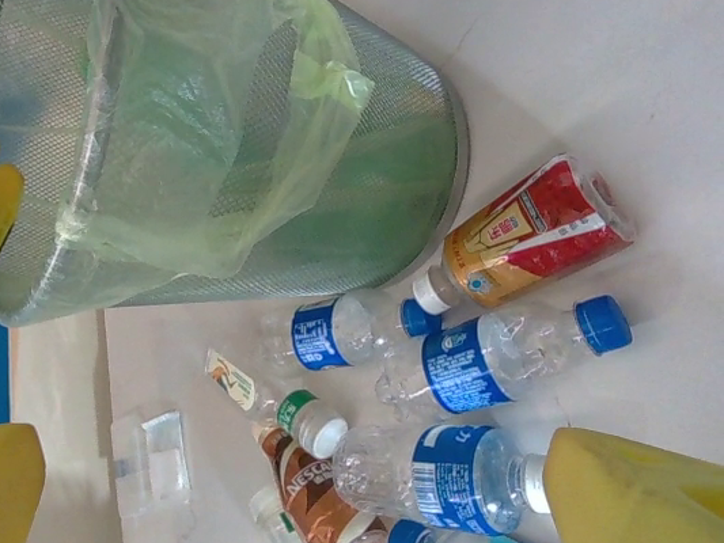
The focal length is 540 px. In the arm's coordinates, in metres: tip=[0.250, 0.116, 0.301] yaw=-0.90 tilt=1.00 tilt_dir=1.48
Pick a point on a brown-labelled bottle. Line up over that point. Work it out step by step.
Brown-labelled bottle: at (310, 500)
Going straight down, the gripper lands at: (694, 382)
Error right in the picture ≈ -0.240 m
Error up in the picture ≈ -0.099 m
Picture right, in the arm's axes = (cos(yaw), sin(yaw)) = (cos(-0.90), sin(-0.90)) = (0.622, -0.783)
Picture up, in the arm's axes = (-sin(yaw), cos(yaw)) = (0.783, 0.622)
Move = error right × picture right + error up × picture up = -0.240 × (0.622, -0.783) + (-0.099) × (0.783, 0.622) = (-0.227, 0.126) m
New position = tip + move = (0.250, 0.116) + (-0.227, 0.126) = (0.023, 0.242) m
Length of the move = √((-0.227)² + 0.126²) = 0.260 m
Lined up before the move (within 0.02 m)? 0.260 ≥ 0.02, so no
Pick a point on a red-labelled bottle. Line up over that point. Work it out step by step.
Red-labelled bottle: at (529, 235)
Going straight down, the gripper lands at: (694, 382)
Error right in the picture ≈ -0.057 m
Error up in the picture ≈ 0.081 m
Picture right, in the arm's axes = (cos(yaw), sin(yaw)) = (cos(-0.90), sin(-0.90)) = (0.622, -0.783)
Picture up, in the arm's axes = (-sin(yaw), cos(yaw)) = (0.783, 0.622)
Move = error right × picture right + error up × picture up = -0.057 × (0.622, -0.783) + 0.081 × (0.783, 0.622) = (0.028, 0.095) m
New position = tip + move = (0.250, 0.116) + (0.028, 0.095) = (0.278, 0.211) m
Length of the move = √(0.028² + 0.095²) = 0.099 m
Lined up before the move (within 0.02 m)? 0.099 ≥ 0.02, so no
